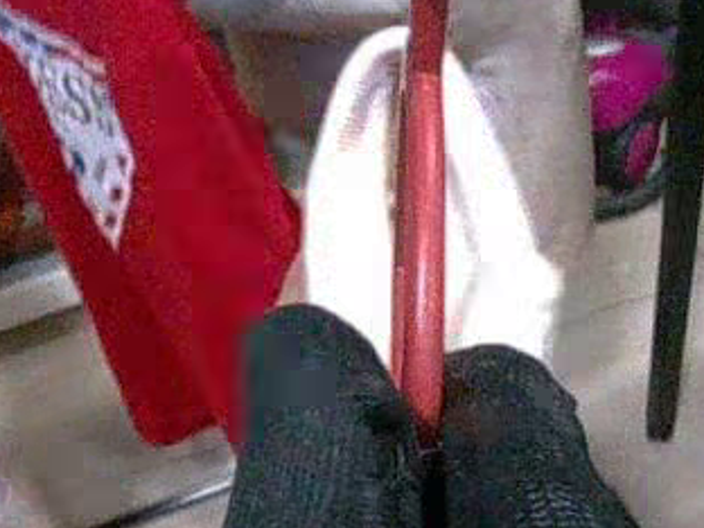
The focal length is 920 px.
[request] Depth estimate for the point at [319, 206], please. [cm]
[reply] 12.2
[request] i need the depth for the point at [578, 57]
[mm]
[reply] 568
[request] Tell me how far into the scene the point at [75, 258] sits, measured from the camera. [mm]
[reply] 725
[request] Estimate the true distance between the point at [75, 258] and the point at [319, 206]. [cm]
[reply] 64.1
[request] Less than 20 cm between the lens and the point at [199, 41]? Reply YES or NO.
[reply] NO
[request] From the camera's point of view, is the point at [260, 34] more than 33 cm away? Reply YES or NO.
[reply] YES
